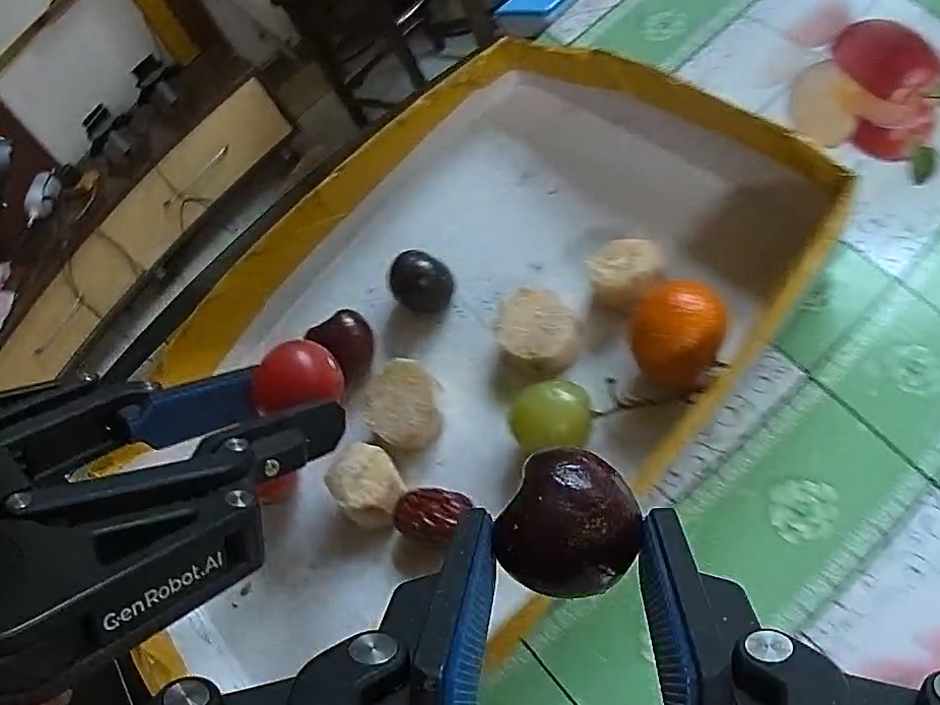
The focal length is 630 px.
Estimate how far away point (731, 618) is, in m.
0.085
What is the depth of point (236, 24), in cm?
155.1
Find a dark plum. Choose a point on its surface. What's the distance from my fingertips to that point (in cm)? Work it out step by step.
Where the fingertips would meet: pixel (560, 542), depth: about 12.9 cm
Dark plum: pixel (565, 522), depth: about 11.1 cm
Forward = object depth - fingertip depth = 11.1 - 12.9 = -1.8 cm
Right of the fingertips: about 0.1 cm
Down from the fingertips: about -0.9 cm
Straight-line distance = sqrt(forward^2 + right^2 + down^2) = sqrt((-1.8)^2 + 0.1^2 + (-0.9)^2) = 2.0 cm
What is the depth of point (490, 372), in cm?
23.8
